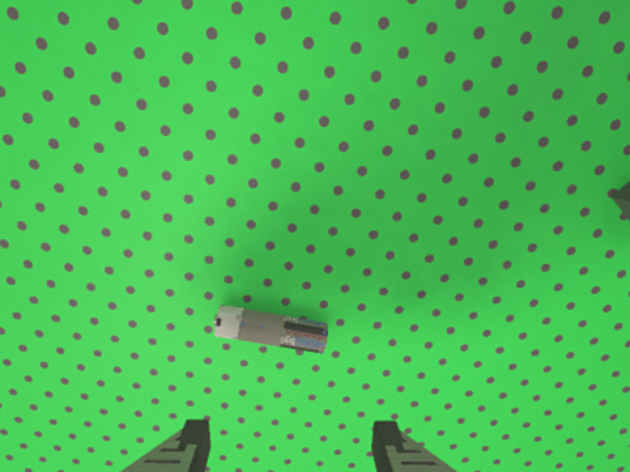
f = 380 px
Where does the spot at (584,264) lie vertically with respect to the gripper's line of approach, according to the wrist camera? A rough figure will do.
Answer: 4 cm up in the tool frame.
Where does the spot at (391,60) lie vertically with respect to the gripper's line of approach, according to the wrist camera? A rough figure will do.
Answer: 12 cm up in the tool frame.
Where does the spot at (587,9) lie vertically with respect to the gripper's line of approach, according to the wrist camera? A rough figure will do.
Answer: 14 cm up in the tool frame.
